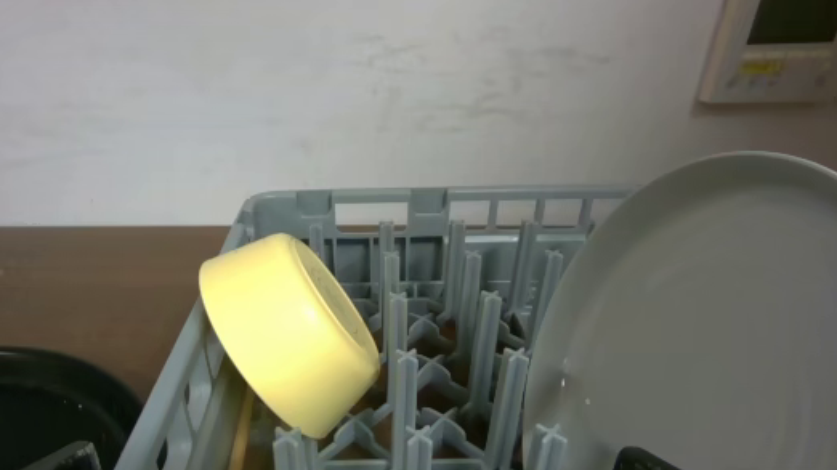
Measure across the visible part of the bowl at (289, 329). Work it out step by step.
Real size ~ 9.8 cm
Edges: (238, 251), (346, 413)
Size in the image = sqrt((346 - 238)**2 + (413 - 251)**2) = 195 px
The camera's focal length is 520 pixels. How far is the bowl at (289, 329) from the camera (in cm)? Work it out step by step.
Depth = focal length * real size / size in the image = 520 * 9.8 / 195 = 26.1 cm
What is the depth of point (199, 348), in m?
0.267
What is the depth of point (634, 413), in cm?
23.4
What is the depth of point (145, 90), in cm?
57.5
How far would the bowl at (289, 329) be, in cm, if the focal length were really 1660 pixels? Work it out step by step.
Depth = focal length * real size / size in the image = 1660 * 9.8 / 195 = 83.4 cm
